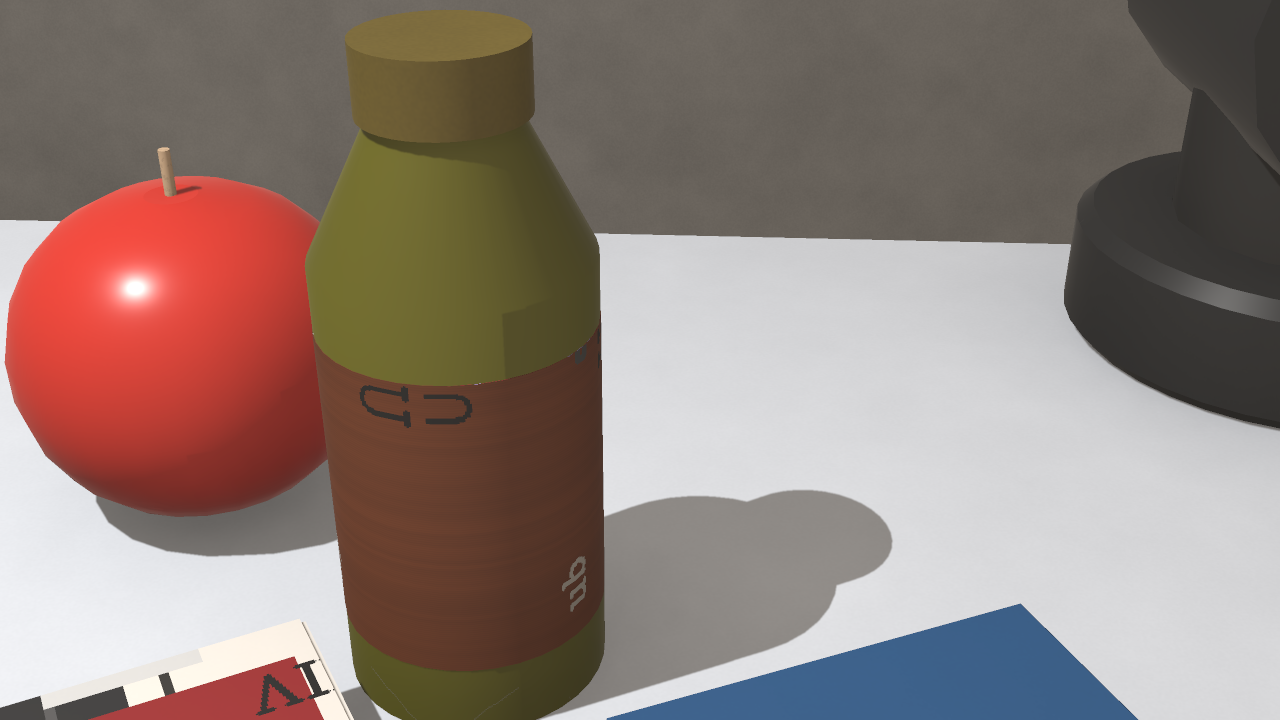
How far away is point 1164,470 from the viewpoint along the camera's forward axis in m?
0.35

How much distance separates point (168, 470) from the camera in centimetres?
29.7

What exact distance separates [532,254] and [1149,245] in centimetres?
21.3

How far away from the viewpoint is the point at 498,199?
229mm

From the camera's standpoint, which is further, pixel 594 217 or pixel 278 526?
pixel 594 217

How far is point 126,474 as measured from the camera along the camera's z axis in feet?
0.98

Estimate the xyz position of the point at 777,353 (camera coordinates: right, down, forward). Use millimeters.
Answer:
(38, -2, 400)

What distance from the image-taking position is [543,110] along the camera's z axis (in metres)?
0.58

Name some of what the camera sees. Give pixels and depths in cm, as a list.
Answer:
- bottle (460,380): 23.2 cm

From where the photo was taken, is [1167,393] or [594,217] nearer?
[1167,393]

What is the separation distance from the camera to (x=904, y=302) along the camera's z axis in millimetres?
429

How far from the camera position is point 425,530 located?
9.71 inches

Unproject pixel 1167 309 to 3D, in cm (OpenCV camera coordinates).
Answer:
(13.5, -1.3, 36.8)

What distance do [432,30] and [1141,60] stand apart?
40.3cm

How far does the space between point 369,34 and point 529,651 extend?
0.11 meters

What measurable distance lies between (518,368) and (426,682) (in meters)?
0.07

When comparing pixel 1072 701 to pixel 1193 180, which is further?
pixel 1193 180

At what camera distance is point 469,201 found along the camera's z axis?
8.93 inches
